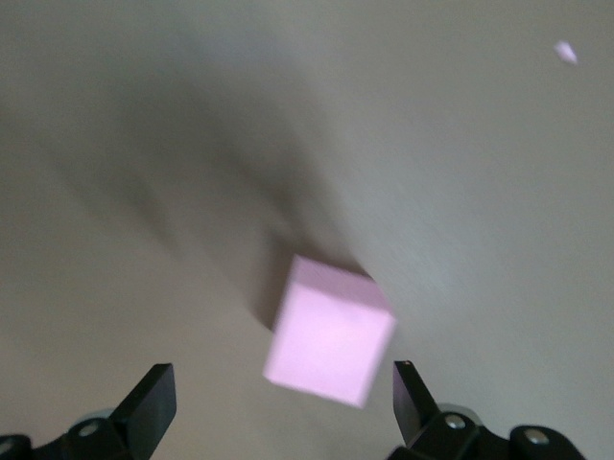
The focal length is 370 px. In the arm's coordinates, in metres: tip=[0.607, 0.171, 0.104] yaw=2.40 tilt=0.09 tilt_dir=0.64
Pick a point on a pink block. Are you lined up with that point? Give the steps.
Pink block: at (336, 320)
Going straight down, the gripper lands at: (290, 318)
Offset right in the picture ≈ 0.025 m
Offset up in the picture ≈ -0.001 m
Picture right, in the arm's axes = (cos(yaw), sin(yaw)) = (cos(2.40), sin(2.40)) = (-0.737, 0.675)
Picture up, in the arm's axes = (-sin(yaw), cos(yaw)) = (-0.675, -0.737)
Move = offset right × picture right + offset up × picture up = 0.025 × (-0.737, 0.675) + (-0.001) × (-0.675, -0.737) = (-0.018, 0.018) m
New position = tip + move = (0.607, 0.171) + (-0.018, 0.018) = (0.589, 0.189) m
Distance to move = √((-0.018)² + 0.018²) = 0.025 m
Lined up (within 0.02 m)? 0.025 ≥ 0.02, so no
